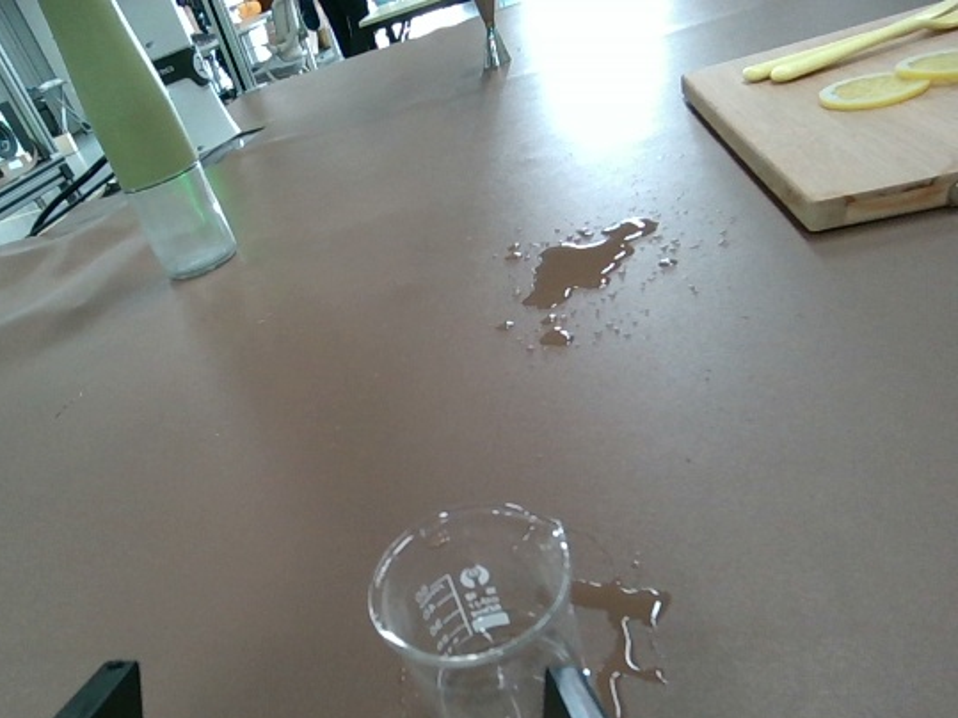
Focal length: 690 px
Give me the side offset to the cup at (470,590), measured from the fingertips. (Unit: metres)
right: 0.034
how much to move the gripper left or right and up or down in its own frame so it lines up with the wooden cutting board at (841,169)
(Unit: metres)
right: 0.251, up: 0.174
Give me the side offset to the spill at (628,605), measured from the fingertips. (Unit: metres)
right: 0.083
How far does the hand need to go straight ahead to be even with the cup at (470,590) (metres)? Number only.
0.041
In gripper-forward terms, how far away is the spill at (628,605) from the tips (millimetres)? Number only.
47
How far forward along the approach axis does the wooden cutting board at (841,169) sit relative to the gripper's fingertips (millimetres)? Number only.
218
